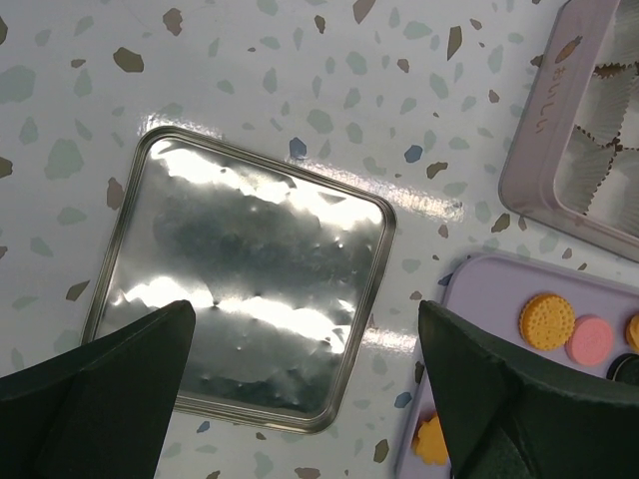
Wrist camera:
In a horizontally flipped copy of this photo, which side of the orange cookie near 546,320 would the lid near 241,269 be on: right or left?
right
A person stands in front of the camera, facing it. Which of their hands, left or right, is nearer to the orange cookie near 546,320?
left
